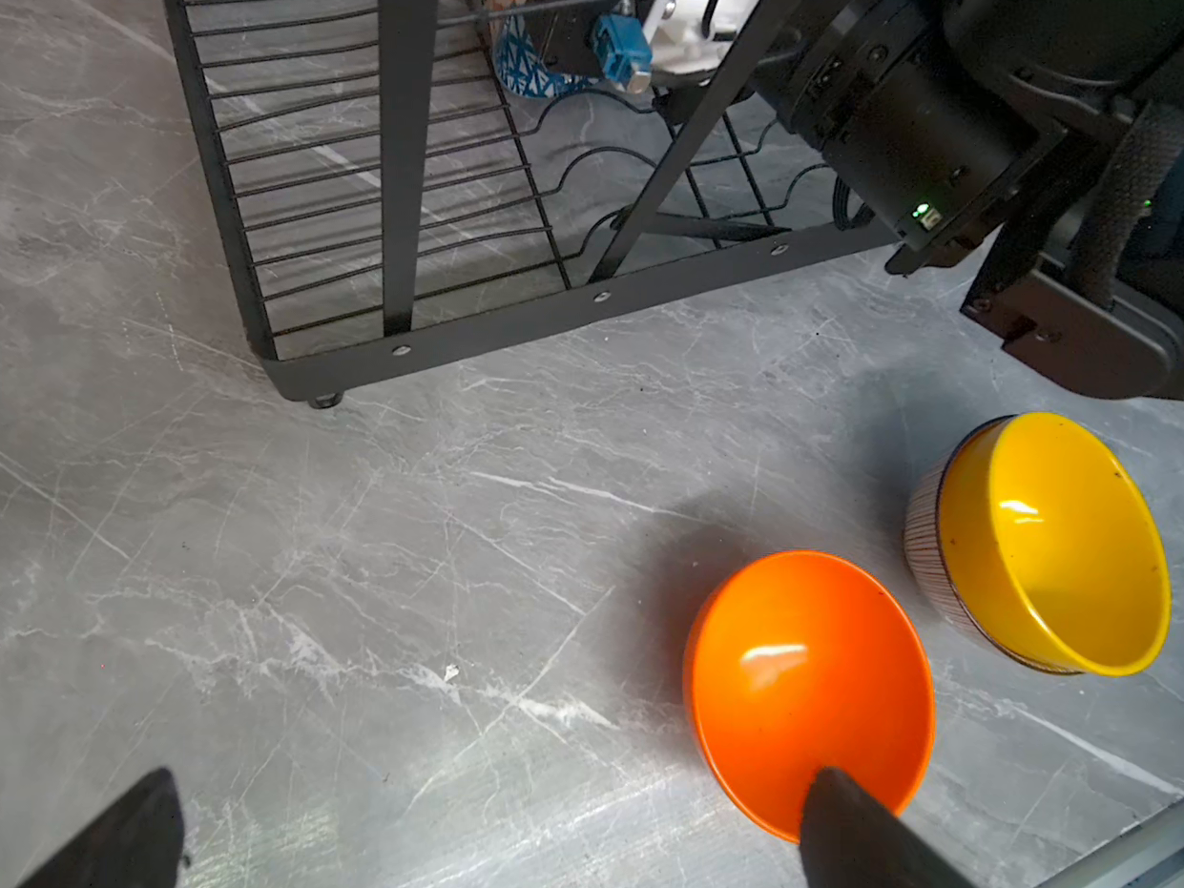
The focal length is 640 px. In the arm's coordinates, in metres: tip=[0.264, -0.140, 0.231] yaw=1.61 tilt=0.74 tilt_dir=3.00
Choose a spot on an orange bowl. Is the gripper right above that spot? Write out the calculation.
Orange bowl: pixel (808, 677)
Going straight down, the gripper lands at: (425, 679)
Error right in the image: about 0.184 m
Error up in the image: about 0.000 m
Image right, in the arm's axes = (cos(yaw), sin(yaw)) = (cos(1.61), sin(1.61)) = (-0.039, 0.999)
Image up, in the arm's axes = (-sin(yaw), cos(yaw)) = (-0.999, -0.039)
Move = error right * image right + error up * image up = 0.184 * (-0.039, 0.999) + 0.000 * (-0.999, -0.039) = (-0.007, 0.184) m
Target = tip + move = (0.264, -0.140) + (-0.007, 0.184) = (0.257, 0.044) m
Distance to move = sqrt((-0.007)^2 + 0.184^2) = 0.184 m
Lined up (within 0.02 m)? 0.184 >= 0.02, so no
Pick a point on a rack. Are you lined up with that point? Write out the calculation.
Rack: pixel (446, 220)
Going straight down, the gripper lands at: (425, 679)
Error right in the image: about 0.006 m
Error up in the image: about 0.221 m
Image right, in the arm's axes = (cos(yaw), sin(yaw)) = (cos(1.61), sin(1.61)) = (-0.039, 0.999)
Image up, in the arm's axes = (-sin(yaw), cos(yaw)) = (-0.999, -0.039)
Move = error right * image right + error up * image up = 0.006 * (-0.039, 0.999) + 0.221 * (-0.999, -0.039) = (-0.221, -0.003) m
Target = tip + move = (0.264, -0.140) + (-0.221, -0.003) = (0.043, -0.143) m
Distance to move = sqrt((-0.221)^2 + (-0.003)^2) = 0.221 m
Lined up (within 0.02 m)? 0.221 >= 0.02, so no
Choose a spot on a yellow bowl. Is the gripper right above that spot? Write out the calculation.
Yellow bowl: pixel (1049, 542)
Going straight down, the gripper lands at: (425, 679)
Error right in the image: about 0.314 m
Error up in the image: about 0.060 m
Image right, in the arm's axes = (cos(yaw), sin(yaw)) = (cos(1.61), sin(1.61)) = (-0.039, 0.999)
Image up, in the arm's axes = (-sin(yaw), cos(yaw)) = (-0.999, -0.039)
Move = error right * image right + error up * image up = 0.314 * (-0.039, 0.999) + 0.060 * (-0.999, -0.039) = (-0.072, 0.311) m
Target = tip + move = (0.264, -0.140) + (-0.072, 0.311) = (0.192, 0.171) m
Distance to move = sqrt((-0.072)^2 + 0.311^2) = 0.319 m
Lined up (within 0.02 m)? 0.319 >= 0.02, so no
